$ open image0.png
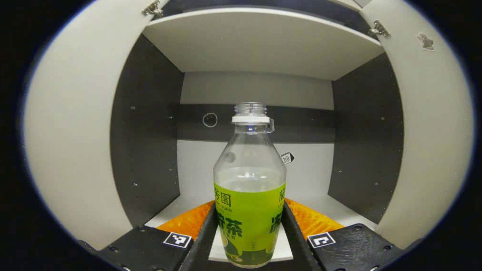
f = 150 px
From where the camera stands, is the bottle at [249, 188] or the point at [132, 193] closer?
bottle at [249, 188]
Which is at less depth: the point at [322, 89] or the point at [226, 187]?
point at [226, 187]
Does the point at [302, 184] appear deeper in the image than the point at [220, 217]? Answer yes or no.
Yes.
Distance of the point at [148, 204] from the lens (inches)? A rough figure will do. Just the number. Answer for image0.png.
9
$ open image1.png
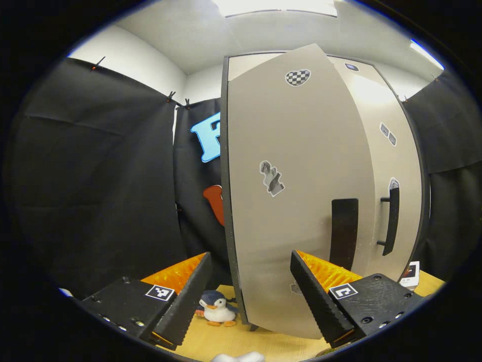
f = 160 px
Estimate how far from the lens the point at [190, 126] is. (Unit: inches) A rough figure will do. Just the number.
38
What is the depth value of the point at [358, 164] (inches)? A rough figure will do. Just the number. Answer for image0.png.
11
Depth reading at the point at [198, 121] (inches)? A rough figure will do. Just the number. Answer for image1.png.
38
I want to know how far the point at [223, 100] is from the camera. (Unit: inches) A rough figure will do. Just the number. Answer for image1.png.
13
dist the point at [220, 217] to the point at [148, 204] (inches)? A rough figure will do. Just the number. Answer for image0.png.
9
